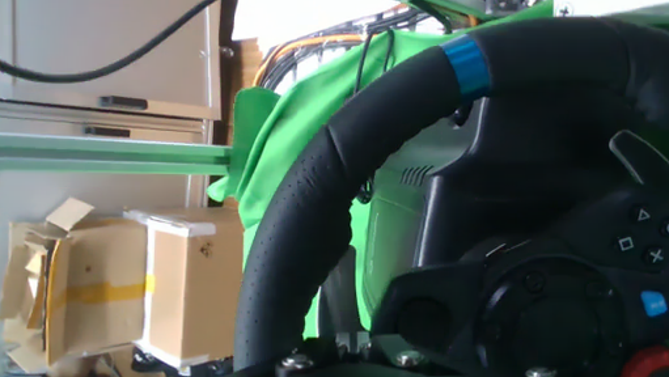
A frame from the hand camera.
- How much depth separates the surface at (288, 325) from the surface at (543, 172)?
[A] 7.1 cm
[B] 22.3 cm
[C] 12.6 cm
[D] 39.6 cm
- A
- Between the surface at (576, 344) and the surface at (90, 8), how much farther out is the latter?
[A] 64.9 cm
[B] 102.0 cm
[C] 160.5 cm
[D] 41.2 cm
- C
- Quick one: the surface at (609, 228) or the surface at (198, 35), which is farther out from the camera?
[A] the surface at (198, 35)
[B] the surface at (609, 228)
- A
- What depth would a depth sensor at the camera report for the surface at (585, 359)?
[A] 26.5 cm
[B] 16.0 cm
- A
